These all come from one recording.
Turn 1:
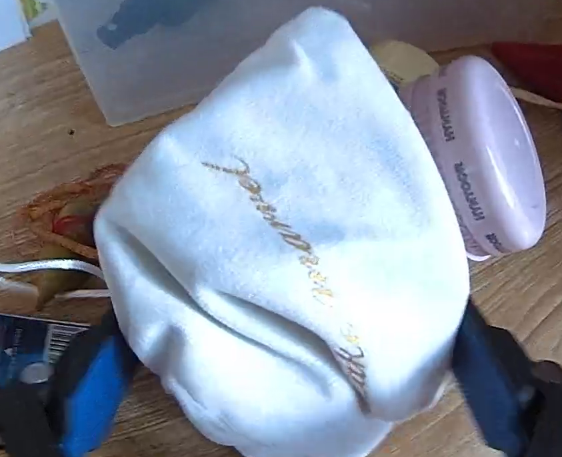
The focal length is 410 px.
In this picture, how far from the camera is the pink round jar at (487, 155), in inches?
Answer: 3.3 inches
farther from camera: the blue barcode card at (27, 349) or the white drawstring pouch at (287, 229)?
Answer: The blue barcode card
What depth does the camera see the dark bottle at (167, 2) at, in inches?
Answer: 5.0 inches
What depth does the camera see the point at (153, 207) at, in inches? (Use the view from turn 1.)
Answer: 3.0 inches
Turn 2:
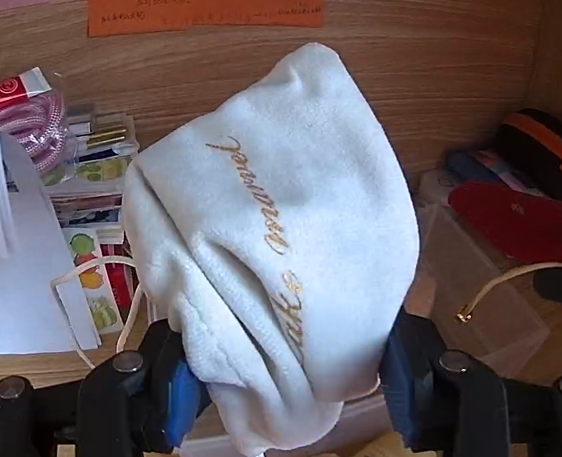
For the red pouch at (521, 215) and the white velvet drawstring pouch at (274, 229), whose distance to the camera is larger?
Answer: The red pouch
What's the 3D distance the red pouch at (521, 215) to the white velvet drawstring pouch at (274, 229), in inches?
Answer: 5.1 inches
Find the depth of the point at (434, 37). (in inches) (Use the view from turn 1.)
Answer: 7.3 inches
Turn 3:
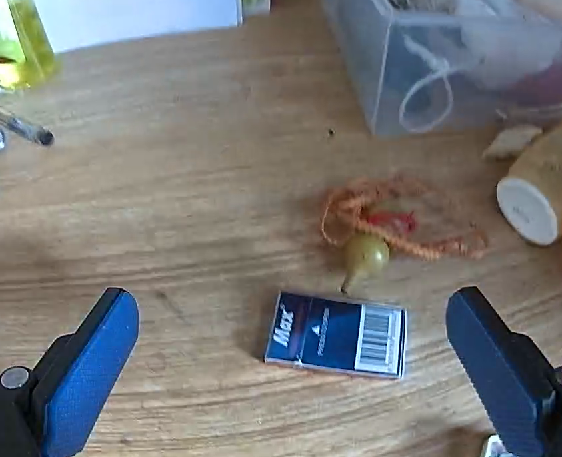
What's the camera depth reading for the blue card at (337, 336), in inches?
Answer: 5.4 inches
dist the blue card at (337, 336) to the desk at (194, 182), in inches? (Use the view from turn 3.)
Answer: 3.7 inches
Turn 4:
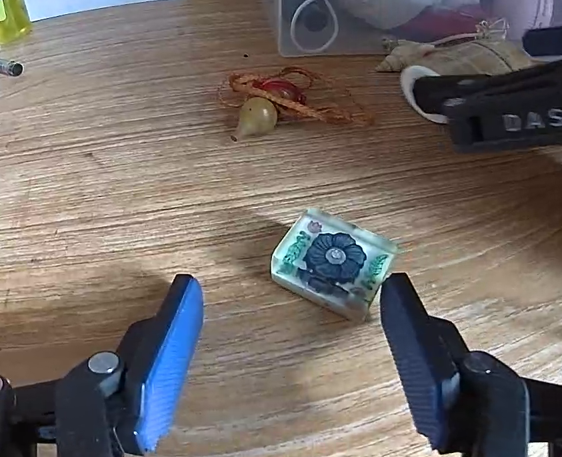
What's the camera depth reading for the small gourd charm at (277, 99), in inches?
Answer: 6.8 inches
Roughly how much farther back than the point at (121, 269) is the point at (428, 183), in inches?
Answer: 1.3 inches
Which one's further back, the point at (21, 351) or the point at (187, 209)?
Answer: The point at (187, 209)
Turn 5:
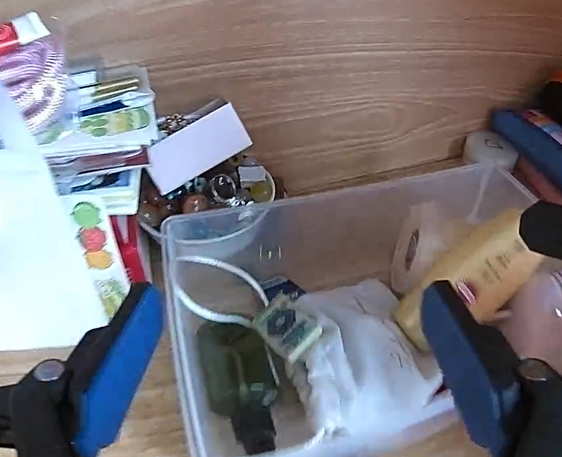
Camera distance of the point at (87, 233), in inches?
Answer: 8.7 inches
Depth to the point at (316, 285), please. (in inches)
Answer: 11.7 inches
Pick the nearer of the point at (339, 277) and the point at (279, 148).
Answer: The point at (339, 277)
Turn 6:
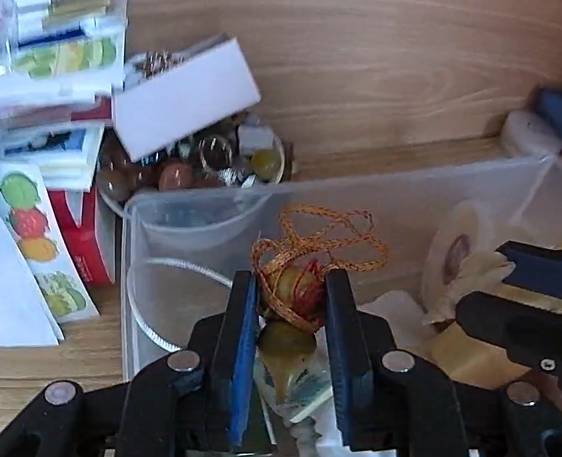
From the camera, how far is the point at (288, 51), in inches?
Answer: 9.8 inches
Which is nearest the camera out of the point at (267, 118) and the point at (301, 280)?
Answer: The point at (301, 280)
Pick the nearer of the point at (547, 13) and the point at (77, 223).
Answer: The point at (77, 223)
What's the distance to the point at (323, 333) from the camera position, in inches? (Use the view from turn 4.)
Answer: 4.9 inches
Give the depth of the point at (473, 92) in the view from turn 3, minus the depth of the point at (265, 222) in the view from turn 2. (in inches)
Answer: 3.6 inches
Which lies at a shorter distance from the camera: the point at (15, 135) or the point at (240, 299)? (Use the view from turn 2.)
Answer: The point at (240, 299)
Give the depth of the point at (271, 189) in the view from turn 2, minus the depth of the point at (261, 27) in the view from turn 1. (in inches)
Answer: -2.4 inches
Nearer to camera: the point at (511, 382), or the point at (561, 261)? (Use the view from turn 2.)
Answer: The point at (511, 382)
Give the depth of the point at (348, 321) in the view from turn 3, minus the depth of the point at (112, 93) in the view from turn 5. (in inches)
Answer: -3.6 inches
